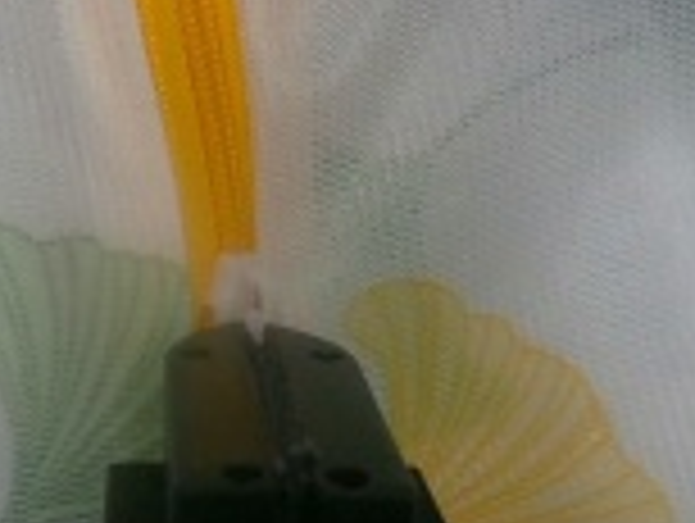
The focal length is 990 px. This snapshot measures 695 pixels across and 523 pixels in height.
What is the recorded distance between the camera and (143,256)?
10.6 cm

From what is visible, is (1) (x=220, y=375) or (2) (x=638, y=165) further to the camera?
(2) (x=638, y=165)

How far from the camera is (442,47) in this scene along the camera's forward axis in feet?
0.374

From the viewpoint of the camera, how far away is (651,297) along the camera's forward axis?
12.3 cm

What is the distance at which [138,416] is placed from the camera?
0.101 metres

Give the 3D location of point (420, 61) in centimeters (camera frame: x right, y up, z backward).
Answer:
(0.7, 2.1, -11.4)

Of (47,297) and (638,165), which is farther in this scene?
(638,165)

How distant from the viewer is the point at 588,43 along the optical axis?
136 mm

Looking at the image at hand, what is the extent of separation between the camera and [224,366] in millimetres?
93

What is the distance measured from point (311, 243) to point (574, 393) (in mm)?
32

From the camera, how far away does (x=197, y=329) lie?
106 mm

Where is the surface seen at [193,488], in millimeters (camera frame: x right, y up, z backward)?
(-12, -17, -73)

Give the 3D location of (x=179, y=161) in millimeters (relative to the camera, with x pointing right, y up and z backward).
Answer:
(-18, 11, -107)

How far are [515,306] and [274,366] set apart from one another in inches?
1.22

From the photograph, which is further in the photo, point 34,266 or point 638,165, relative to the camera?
point 638,165

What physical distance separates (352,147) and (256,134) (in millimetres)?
11

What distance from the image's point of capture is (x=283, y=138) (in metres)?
0.111

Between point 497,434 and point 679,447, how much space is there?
23 mm

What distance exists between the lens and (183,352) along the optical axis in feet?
0.309
